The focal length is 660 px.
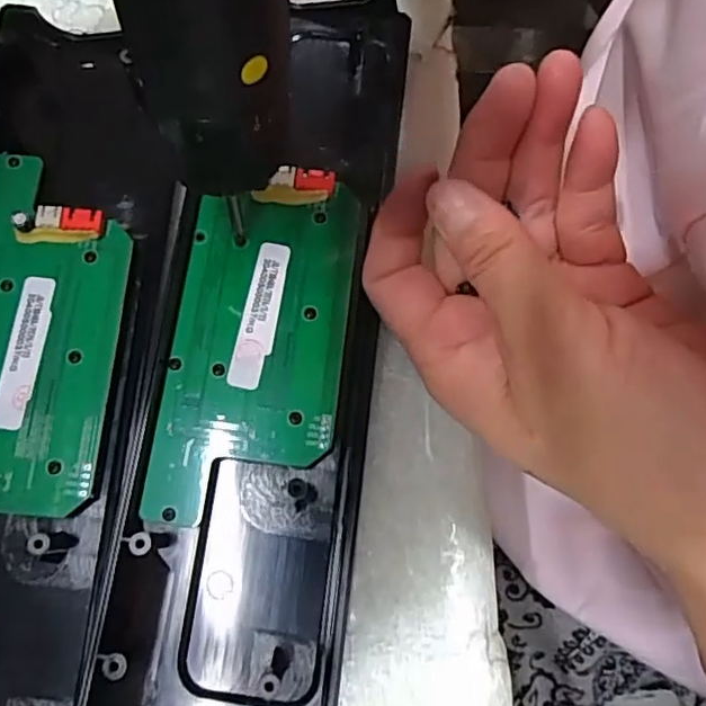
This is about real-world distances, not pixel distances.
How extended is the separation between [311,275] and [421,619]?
0.11 meters

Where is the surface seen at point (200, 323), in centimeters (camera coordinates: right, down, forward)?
(-4.9, -1.0, 20.9)

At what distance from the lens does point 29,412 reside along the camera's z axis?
19.7 centimetres

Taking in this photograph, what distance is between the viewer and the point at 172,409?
7.98 inches

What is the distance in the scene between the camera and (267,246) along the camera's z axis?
8.54 inches

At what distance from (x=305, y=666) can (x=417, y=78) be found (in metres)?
0.21

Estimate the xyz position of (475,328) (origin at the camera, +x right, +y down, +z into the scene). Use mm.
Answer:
(33, -7, 185)

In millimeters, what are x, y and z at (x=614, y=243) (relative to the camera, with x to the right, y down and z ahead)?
(73, -31, 192)

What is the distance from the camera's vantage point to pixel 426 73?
0.835 ft

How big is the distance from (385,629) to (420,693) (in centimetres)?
1.9

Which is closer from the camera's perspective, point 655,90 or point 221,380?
point 655,90

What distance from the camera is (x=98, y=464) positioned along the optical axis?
0.20 m

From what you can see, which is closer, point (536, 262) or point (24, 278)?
point (536, 262)

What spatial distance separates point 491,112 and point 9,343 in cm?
15.9

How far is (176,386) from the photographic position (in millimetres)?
204

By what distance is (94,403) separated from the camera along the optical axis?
20.1 cm

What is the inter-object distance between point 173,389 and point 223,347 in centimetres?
2.0

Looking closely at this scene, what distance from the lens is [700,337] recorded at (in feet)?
0.62

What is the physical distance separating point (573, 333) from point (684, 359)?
0.075 feet

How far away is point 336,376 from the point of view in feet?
0.69

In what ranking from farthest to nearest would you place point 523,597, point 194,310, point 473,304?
1. point 523,597
2. point 194,310
3. point 473,304

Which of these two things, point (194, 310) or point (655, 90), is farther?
point (194, 310)

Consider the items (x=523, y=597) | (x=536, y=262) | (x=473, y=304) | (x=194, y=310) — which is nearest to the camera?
(x=536, y=262)
